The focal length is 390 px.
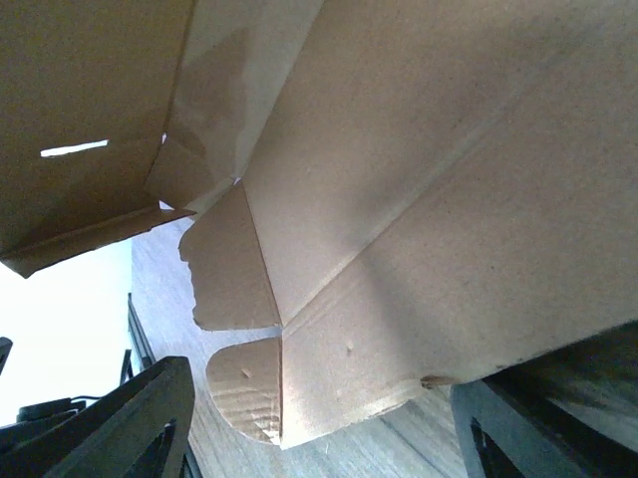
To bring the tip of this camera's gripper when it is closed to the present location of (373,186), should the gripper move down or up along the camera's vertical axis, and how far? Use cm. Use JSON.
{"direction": "up", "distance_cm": 5.0}

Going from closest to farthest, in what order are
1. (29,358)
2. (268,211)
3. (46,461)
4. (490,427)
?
(46,461) < (490,427) < (268,211) < (29,358)

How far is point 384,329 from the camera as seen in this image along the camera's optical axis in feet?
0.368

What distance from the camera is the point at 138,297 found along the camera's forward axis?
58.7 centimetres

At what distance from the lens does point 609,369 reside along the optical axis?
72 mm

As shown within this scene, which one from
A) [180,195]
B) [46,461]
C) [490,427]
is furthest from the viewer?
[180,195]

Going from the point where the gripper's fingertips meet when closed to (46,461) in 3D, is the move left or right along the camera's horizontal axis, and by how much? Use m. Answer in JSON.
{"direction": "left", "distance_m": 0.038}

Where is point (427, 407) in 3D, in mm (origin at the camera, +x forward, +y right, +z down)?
(110, 31, 48)

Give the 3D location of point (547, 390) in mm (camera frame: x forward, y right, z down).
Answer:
(81, 49, 32)

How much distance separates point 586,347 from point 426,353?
34 mm

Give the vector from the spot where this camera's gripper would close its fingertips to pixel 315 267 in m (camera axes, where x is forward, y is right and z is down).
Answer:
(0.053, -0.002, -0.024)

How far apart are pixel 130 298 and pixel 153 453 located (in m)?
0.668

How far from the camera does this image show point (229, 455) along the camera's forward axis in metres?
0.253

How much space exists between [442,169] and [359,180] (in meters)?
0.034

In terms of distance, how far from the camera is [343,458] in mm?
146

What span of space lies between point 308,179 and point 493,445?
0.342ft

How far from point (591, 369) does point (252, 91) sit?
6.04 inches

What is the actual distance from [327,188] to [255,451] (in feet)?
0.532

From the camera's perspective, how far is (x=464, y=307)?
0.087 meters

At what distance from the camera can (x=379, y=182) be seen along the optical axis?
0.378 feet

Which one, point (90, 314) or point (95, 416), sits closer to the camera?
point (95, 416)

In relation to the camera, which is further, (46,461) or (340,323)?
(340,323)

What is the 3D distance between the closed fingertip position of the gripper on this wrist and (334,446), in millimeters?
72

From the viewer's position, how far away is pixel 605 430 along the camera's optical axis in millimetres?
73

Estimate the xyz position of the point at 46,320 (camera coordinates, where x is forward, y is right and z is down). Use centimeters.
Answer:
(62.6, -44.0, 13.2)

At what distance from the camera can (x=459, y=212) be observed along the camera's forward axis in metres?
0.089
